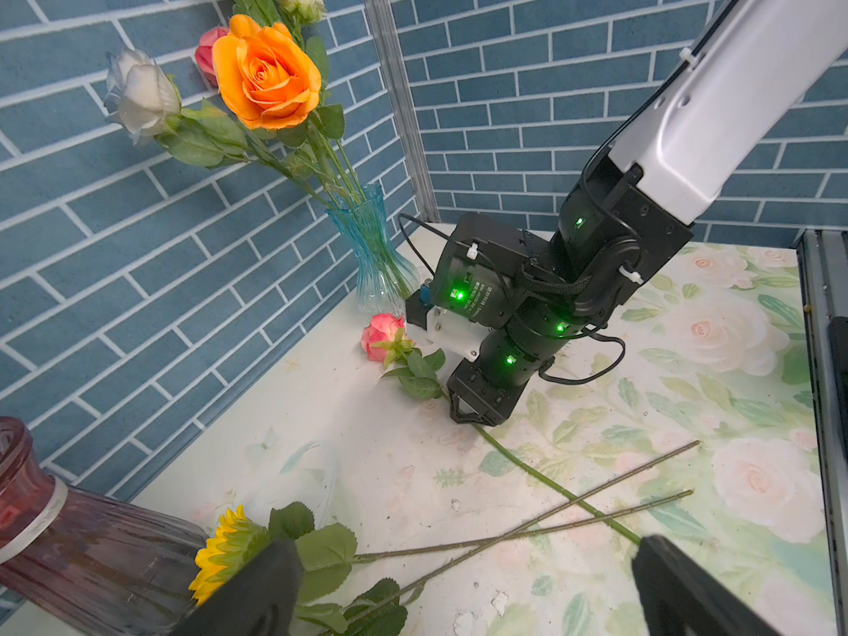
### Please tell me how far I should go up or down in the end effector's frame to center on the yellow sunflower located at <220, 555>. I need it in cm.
down: 21.2 centimetres

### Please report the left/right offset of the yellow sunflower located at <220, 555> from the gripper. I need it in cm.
left: 21.8 centimetres

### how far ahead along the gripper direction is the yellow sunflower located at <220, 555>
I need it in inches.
5.5 inches

